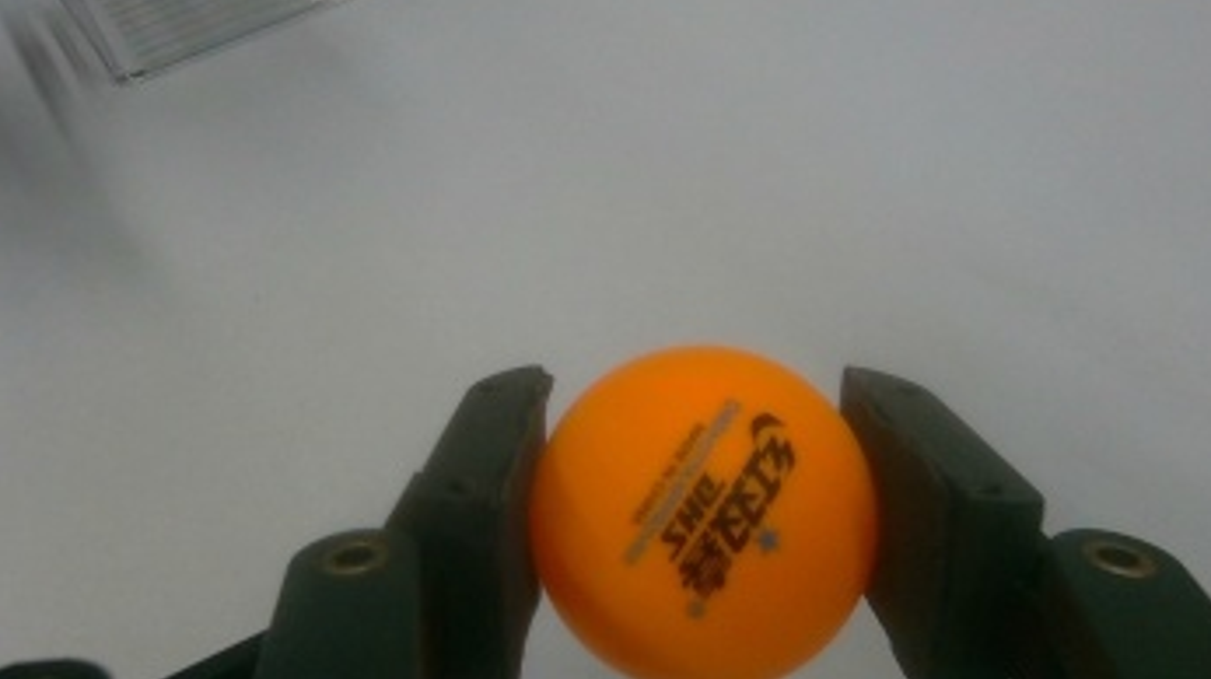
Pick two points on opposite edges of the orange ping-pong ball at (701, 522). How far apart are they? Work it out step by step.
Actual size ≈ 3.7 cm
Edge pixels: (582, 642), (825, 399)
Apparent size = √((825 - 582)² + (642 - 399)²) = 344 px
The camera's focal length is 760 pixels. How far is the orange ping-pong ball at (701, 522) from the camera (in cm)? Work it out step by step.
Depth = focal length · actual size / apparent size = 760 · 3.7 / 344 = 8.2 cm
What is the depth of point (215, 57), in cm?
30.4
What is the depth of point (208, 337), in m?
0.218
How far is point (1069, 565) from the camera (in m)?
0.065
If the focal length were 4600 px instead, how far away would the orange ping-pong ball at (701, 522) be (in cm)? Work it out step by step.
Depth = focal length · actual size / apparent size = 4600 · 3.7 / 344 = 49.5 cm
